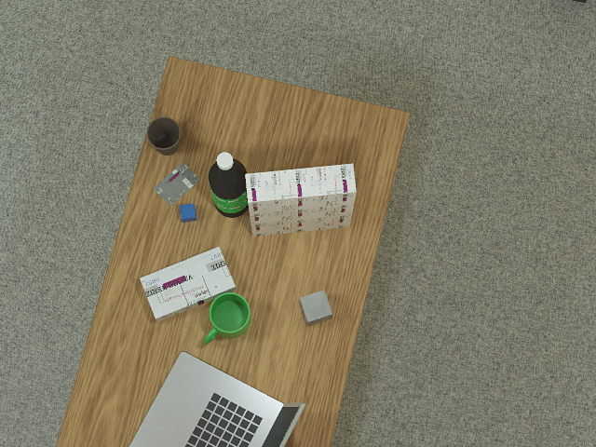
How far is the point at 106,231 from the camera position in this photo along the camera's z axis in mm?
3357

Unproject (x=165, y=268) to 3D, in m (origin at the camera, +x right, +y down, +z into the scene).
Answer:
(-0.270, 0.092, 2.564)

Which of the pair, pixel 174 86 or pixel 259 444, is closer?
pixel 259 444

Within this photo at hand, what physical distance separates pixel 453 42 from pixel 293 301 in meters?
1.20

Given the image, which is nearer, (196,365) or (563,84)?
(196,365)

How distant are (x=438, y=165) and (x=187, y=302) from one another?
1.09 m

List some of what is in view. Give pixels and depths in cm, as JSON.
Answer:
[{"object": "mug", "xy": [228, 317], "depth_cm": 257.9}]

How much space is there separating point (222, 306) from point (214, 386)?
0.16m

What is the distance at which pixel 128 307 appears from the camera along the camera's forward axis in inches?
101.84

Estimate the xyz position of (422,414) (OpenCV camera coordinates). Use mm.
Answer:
(321, 494, 3248)

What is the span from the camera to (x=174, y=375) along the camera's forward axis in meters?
2.54

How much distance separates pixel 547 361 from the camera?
3.28 metres

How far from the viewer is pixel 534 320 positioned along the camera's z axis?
3306 millimetres

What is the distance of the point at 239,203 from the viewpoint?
2537 mm

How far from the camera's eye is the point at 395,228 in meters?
3.36

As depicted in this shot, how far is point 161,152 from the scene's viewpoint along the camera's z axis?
262.3cm

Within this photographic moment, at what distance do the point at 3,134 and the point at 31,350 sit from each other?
59.8 centimetres
